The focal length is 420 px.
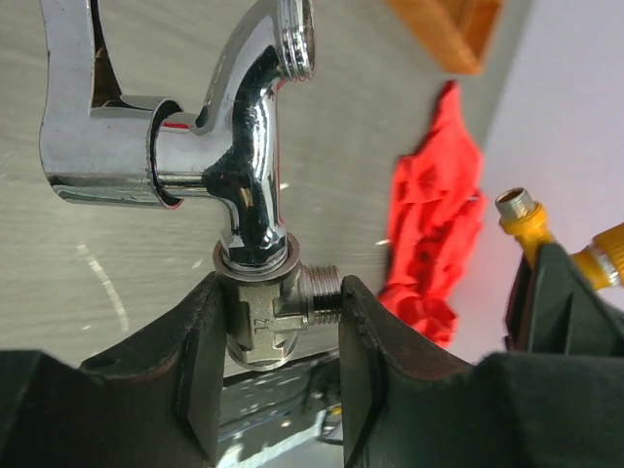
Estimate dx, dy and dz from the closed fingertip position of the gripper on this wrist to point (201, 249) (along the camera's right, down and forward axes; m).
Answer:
(-0.076, -0.007, 0.181)

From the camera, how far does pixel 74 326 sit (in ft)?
0.87

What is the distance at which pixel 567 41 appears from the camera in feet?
2.41

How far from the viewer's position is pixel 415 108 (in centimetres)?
53.5

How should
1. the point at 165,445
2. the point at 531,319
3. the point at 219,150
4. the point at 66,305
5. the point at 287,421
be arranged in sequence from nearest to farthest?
1. the point at 165,445
2. the point at 219,150
3. the point at 66,305
4. the point at 531,319
5. the point at 287,421

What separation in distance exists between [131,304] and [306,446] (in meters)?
0.39

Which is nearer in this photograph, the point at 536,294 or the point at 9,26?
the point at 9,26

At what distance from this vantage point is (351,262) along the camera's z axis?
0.53 meters

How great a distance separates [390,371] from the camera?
69 mm

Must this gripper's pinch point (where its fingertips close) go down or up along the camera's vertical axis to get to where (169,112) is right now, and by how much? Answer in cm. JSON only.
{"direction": "up", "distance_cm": 5.0}

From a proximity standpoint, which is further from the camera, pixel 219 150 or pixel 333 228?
pixel 333 228

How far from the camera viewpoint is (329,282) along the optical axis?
0.13 meters

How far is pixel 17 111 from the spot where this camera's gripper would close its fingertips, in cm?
17.2

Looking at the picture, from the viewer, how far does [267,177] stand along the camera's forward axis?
0.338 ft

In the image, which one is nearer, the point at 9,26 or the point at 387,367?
the point at 387,367

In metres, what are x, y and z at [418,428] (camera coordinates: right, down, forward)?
(0.014, 0.026, 0.056)

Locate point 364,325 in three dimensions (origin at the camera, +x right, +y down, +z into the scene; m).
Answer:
(0.012, 0.021, 0.098)

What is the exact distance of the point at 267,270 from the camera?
115 mm

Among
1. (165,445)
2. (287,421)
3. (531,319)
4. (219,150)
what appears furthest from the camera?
(287,421)

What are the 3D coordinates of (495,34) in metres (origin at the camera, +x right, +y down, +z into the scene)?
(0.284, -0.309, 0.669)

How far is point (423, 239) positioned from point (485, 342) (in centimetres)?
28.3

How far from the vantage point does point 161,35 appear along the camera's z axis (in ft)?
0.83

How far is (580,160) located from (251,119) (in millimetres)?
774

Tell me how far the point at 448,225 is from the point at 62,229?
553 millimetres

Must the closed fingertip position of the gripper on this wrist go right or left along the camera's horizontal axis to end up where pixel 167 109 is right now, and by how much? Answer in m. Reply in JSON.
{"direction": "left", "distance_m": 0.025}

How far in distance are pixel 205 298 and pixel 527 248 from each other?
0.23 metres

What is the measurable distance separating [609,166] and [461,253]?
26.8 cm
